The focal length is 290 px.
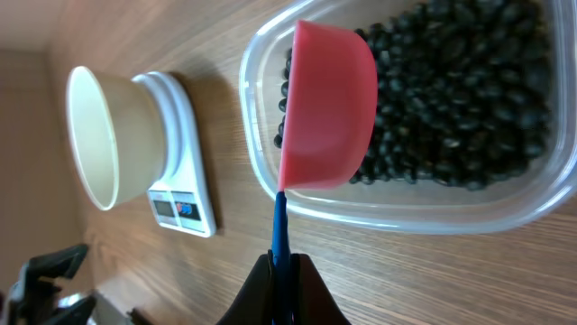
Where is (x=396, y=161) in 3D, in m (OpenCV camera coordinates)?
(0.065, -0.001, 0.172)

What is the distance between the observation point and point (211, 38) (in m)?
0.32

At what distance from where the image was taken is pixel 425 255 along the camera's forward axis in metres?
0.20

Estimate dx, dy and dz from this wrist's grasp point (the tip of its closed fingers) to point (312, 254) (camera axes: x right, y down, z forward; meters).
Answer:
(0.026, 0.052, 0.181)

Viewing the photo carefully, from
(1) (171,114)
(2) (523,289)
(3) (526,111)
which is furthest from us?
(1) (171,114)

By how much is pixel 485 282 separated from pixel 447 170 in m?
0.09

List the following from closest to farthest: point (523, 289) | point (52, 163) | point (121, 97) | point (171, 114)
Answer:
point (523, 289) → point (121, 97) → point (171, 114) → point (52, 163)

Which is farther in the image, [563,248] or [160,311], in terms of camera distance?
[160,311]

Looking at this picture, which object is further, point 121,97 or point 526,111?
point 121,97

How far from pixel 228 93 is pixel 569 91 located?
0.888 feet

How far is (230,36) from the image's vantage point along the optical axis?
0.978ft

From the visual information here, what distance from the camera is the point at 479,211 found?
0.12m

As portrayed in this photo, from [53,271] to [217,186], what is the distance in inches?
11.98

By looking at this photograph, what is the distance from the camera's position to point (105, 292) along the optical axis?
0.91 metres

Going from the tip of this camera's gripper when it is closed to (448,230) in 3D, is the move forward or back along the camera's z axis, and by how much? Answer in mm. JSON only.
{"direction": "forward", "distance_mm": 24}

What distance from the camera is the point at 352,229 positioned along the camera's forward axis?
23.9 cm

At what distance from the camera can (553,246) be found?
15.5 centimetres

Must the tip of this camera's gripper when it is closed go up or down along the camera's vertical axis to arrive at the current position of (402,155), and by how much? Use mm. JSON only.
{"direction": "up", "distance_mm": 39}

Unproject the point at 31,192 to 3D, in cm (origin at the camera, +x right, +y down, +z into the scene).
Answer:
(-78.3, 9.4, 89.1)

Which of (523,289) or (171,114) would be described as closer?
(523,289)

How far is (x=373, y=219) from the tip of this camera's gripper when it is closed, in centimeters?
6.7

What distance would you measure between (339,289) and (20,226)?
1049 millimetres

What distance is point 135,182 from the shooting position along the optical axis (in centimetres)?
32.3

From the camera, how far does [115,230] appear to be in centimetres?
70.2

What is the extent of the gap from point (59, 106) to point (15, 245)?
43.5 cm

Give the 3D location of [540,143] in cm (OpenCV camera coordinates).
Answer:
(10.3, -0.8, 11.7)

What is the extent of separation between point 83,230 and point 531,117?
1169 mm
